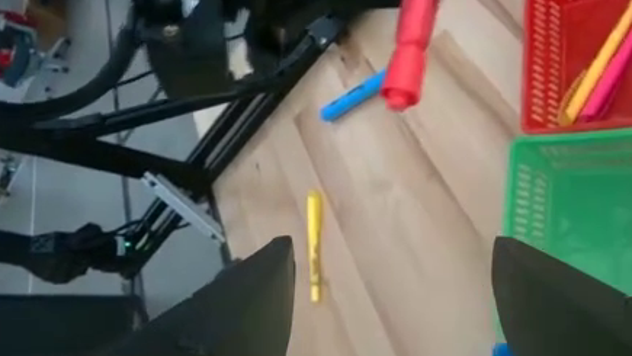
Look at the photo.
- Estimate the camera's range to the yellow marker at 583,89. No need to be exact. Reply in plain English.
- I'd estimate 38 cm.
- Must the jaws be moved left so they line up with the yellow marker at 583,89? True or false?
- False.
